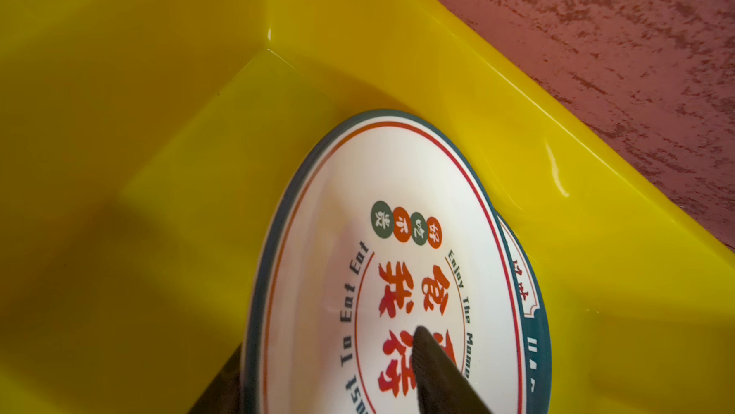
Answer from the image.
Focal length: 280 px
Query: Could you work out how far sideways the hand needs to shift to line up with the top plate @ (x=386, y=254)? Measure in inches. A rough figure will do. Just the number. Use signs: + is right.
Result: 1
Query: Give the sideways, vertical and forward/back distances from the fingertips to the yellow plastic bin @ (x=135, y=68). Measure in inches. A rough figure will do. Just the number. Use signs: + is right and up and forward.
Result: (-3, 3, 3)
Query: How far forward along the approach axis does the top plate sit relative to the gripper's fingertips? Measure in inches. A rough figure will do. Just the number.
Result: 2
